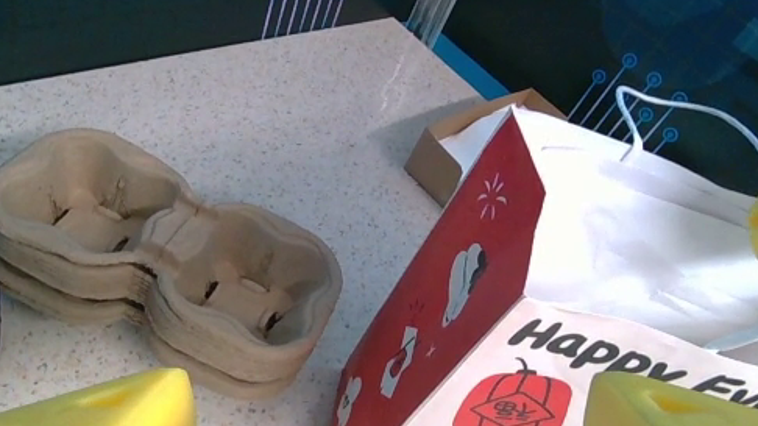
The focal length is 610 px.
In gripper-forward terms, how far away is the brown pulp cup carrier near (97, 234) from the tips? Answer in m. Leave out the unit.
0.262
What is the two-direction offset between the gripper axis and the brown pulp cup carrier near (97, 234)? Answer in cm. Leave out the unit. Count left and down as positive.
[19.0, 13.8]
